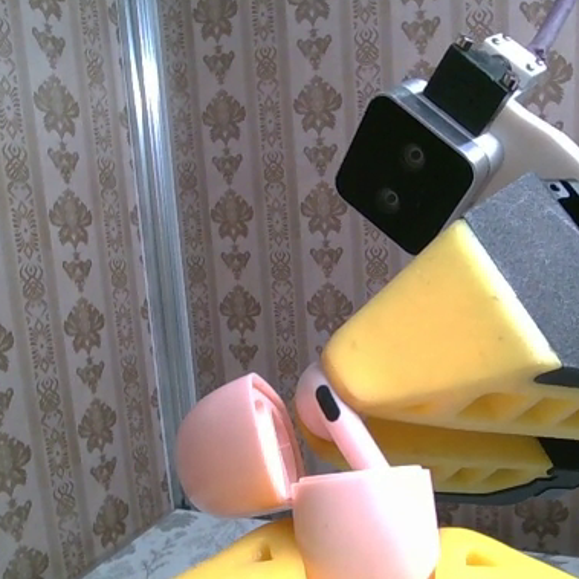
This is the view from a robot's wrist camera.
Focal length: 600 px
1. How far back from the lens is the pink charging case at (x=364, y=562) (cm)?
About 7.4 centimeters.
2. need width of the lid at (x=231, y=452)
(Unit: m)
0.018 meters wide.
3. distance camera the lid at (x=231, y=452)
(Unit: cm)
Roughly 8.1 centimeters from the viewpoint.
